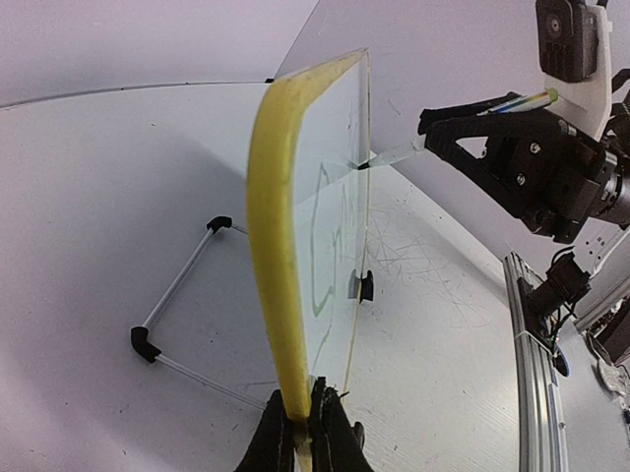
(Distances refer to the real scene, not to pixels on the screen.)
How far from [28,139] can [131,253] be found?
0.19m

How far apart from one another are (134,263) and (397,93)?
682 mm

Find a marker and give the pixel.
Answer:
(397, 153)

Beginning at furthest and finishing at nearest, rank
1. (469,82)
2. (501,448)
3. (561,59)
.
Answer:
1. (469,82)
2. (501,448)
3. (561,59)

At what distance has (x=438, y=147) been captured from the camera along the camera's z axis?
0.561ft

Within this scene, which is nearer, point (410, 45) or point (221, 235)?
point (221, 235)

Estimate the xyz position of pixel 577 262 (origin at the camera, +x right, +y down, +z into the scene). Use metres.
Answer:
(0.502, 0.059, 0.480)

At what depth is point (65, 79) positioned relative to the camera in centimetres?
34.3

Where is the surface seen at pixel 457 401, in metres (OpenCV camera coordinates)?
(0.161, 0.183, 0.301)

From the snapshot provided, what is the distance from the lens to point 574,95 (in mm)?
145

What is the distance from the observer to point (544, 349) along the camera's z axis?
1.541 feet

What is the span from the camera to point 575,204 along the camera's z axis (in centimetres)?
14.6

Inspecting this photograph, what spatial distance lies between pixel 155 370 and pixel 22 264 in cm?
12.7

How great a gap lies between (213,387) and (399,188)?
1.841 ft

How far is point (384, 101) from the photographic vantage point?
0.73 metres

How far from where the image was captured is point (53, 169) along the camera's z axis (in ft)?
0.83

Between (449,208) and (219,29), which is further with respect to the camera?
(449,208)

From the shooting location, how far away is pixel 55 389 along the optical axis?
0.471ft
